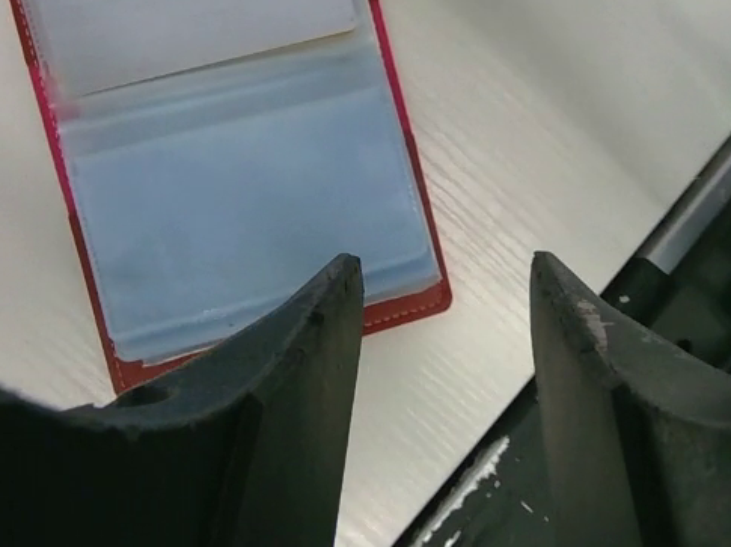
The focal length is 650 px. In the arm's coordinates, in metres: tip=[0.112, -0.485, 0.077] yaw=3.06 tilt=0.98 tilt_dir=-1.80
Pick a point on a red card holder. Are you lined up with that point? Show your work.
Red card holder: pixel (211, 95)
Going straight down, the gripper lands at: (412, 261)
Gap right in the image ≈ -0.059 m
Gap up in the image ≈ 0.048 m
Image right, in the arm's axes = (cos(yaw), sin(yaw)) = (cos(3.06), sin(3.06)) = (-0.997, 0.082)
Image up, in the arm's axes = (-sin(yaw), cos(yaw)) = (-0.082, -0.997)
Move = gap right * image right + gap up * image up = -0.059 * (-0.997, 0.082) + 0.048 * (-0.082, -0.997) = (0.055, -0.053) m
New position = tip + move = (0.112, -0.485) + (0.055, -0.053) = (0.167, -0.538) m
Distance to move = sqrt(0.055^2 + (-0.053)^2) = 0.076 m
Lined up (within 0.02 m)? 0.076 >= 0.02, so no
